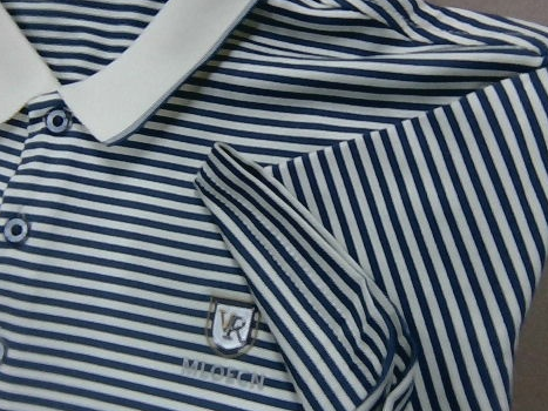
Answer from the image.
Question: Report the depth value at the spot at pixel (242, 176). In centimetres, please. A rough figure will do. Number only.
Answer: 21

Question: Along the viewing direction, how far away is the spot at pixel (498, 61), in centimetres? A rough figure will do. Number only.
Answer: 19

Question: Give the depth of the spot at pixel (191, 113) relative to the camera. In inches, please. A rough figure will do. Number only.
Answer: 9

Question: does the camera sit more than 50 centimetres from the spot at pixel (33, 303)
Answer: No.

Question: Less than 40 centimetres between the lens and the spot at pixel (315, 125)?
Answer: Yes.

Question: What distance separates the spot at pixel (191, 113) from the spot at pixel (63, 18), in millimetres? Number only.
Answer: 83

